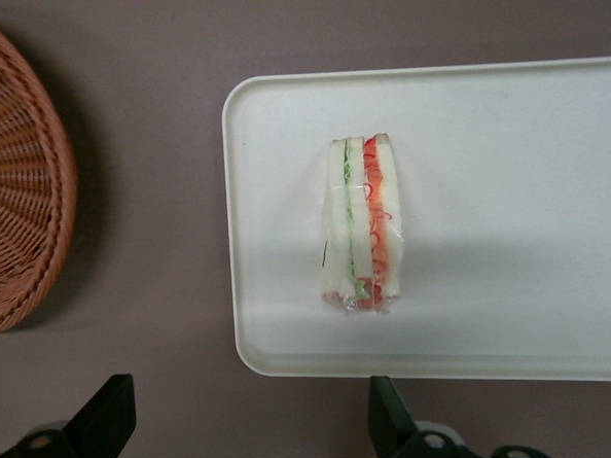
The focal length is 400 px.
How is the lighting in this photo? Dim but fairly even.
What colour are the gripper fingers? The gripper fingers are black.
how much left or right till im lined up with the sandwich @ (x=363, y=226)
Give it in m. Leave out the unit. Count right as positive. 0.067
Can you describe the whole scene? A wrapped sandwich sits on a pale tray on a grey-brown surface. Part of a woven basket shows at the left edge, and two dark gripper fingers reach in from the bottom.
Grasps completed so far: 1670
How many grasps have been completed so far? 1670 grasps have been completed so far.
